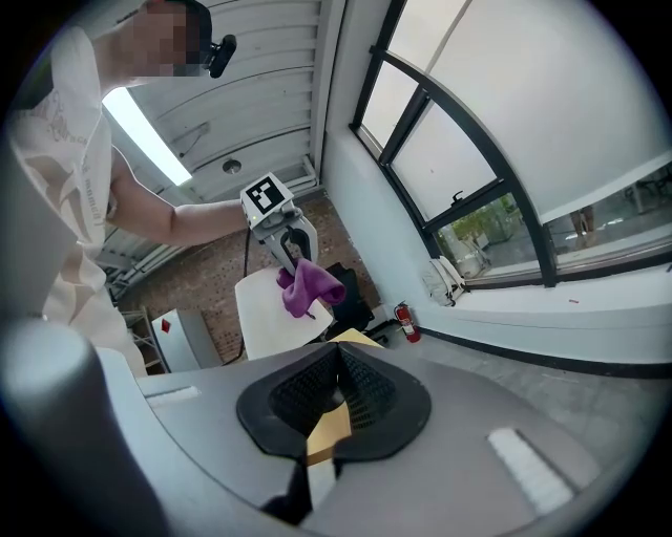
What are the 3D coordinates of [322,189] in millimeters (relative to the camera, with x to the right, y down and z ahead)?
(-279, -1305, 2593)

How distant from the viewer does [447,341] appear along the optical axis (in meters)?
1.238

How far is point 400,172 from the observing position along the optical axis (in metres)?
1.364

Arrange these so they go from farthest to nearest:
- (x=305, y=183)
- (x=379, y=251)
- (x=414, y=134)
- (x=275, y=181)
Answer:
(x=305, y=183)
(x=379, y=251)
(x=414, y=134)
(x=275, y=181)

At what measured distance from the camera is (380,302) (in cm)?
241.6

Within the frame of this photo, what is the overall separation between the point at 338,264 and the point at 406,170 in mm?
1313

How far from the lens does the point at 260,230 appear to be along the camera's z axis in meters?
0.281

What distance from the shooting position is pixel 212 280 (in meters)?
2.035

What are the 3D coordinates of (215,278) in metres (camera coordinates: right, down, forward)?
(-1.866, 0.213, 2.051)

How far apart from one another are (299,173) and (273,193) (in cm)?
268.0

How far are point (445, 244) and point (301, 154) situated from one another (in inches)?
90.16

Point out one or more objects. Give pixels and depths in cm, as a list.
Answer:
- lamp (263, 314): 27.7 cm

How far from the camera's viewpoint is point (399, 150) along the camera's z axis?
122.6 centimetres

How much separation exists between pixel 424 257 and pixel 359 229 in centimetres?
95.8

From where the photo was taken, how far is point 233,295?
2.064 meters

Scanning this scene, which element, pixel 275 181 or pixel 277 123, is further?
pixel 277 123

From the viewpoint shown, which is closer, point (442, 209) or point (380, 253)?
point (442, 209)

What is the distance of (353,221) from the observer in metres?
2.176
